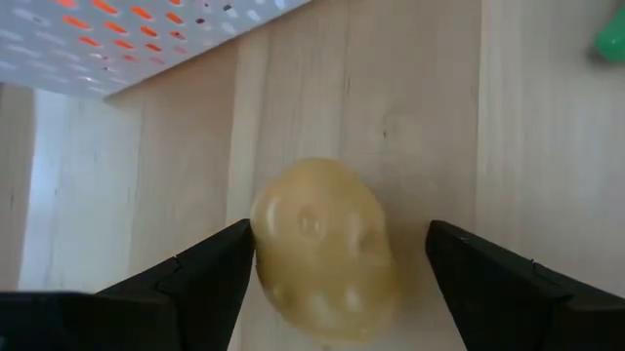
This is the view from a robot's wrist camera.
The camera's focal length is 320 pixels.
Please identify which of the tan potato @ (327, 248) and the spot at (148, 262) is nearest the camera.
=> the tan potato @ (327, 248)
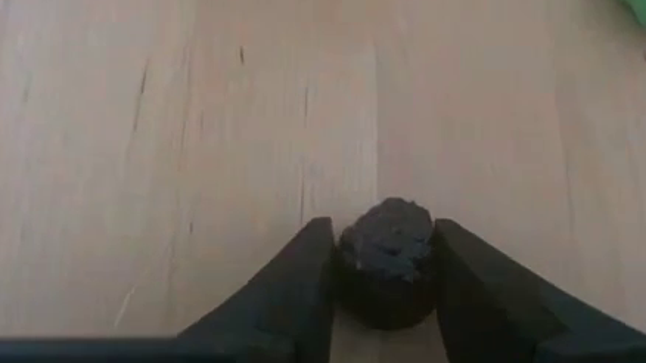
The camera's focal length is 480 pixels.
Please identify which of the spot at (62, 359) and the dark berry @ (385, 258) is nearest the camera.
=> the spot at (62, 359)
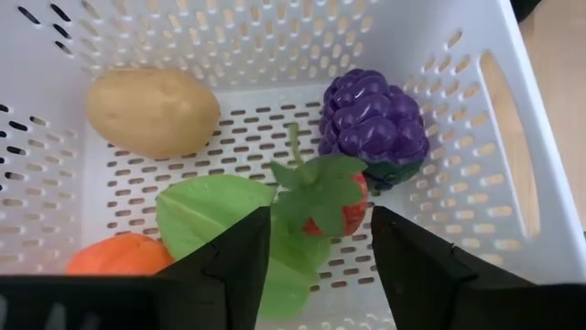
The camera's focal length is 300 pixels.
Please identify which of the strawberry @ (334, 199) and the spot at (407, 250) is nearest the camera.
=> the spot at (407, 250)
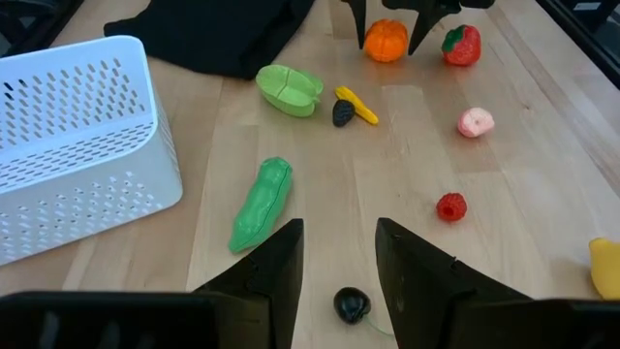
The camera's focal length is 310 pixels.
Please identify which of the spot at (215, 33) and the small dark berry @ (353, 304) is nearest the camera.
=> the small dark berry @ (353, 304)
